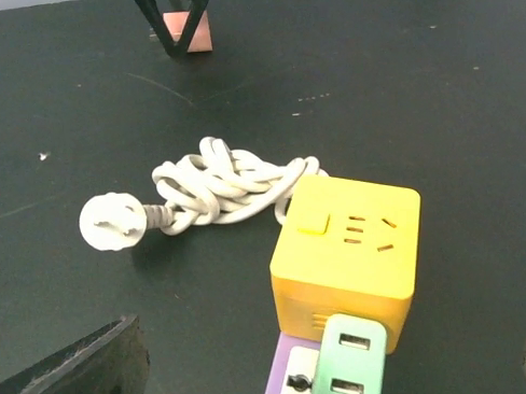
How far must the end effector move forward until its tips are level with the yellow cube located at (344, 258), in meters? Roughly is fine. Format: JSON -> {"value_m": 0.07}
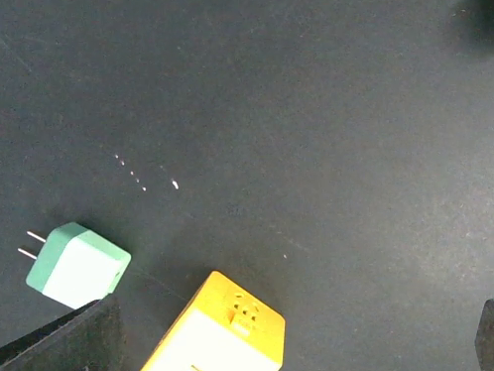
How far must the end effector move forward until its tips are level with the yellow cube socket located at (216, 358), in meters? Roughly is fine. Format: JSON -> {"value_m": 0.07}
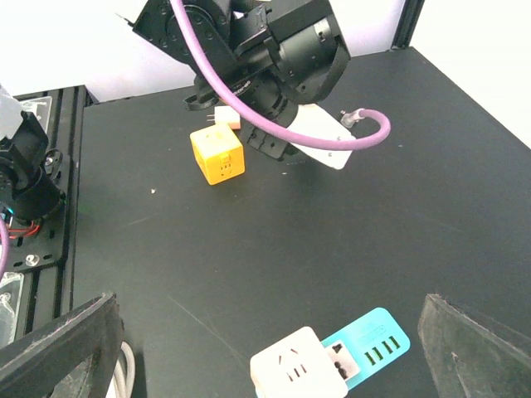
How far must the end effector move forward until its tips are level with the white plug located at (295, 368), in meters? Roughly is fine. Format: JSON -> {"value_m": 0.10}
